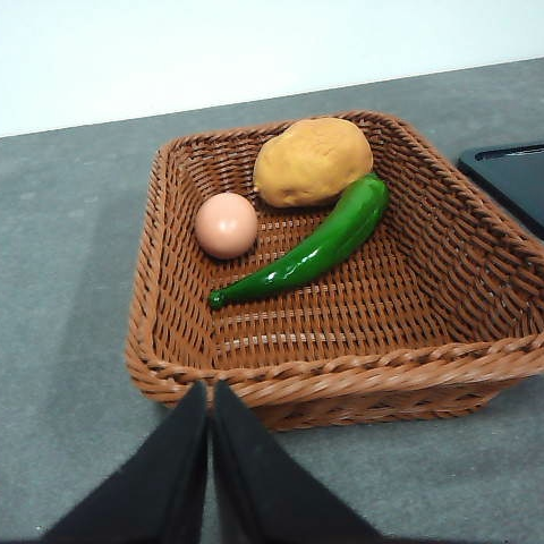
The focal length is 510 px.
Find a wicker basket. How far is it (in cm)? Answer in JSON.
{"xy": [180, 285], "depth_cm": 29.4}
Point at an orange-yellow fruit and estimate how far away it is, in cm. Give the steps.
Position in the image: (312, 162)
Edges: (260, 197), (359, 129)
Apparent size = sqrt((359 - 260)^2 + (197 - 129)^2) = 120 px
Real size ≈ 8.9 cm
Distance from the camera = focal length * real size / apparent size = 510 * 8.9 / 120 = 37.8 cm
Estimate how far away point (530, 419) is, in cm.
24.0
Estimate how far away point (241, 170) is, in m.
0.436
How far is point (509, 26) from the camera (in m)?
0.682
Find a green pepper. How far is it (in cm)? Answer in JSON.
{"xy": [311, 245], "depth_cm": 31.9}
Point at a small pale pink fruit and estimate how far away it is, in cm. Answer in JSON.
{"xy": [227, 223], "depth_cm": 33.8}
